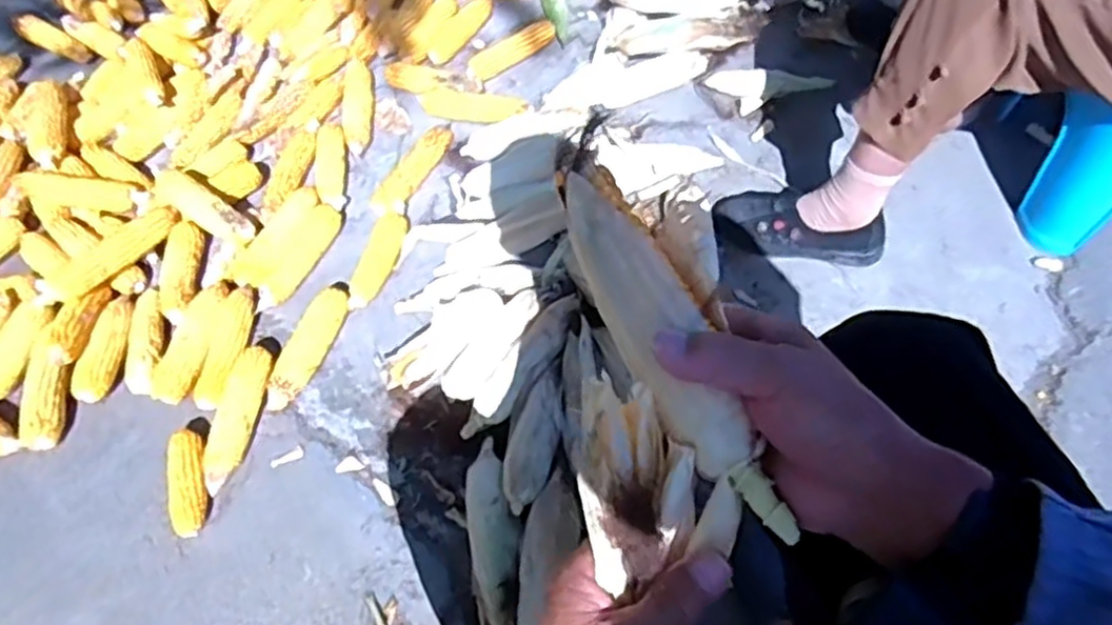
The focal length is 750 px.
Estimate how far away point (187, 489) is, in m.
0.954
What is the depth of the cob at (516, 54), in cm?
143.5
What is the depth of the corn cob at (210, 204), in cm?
120.2
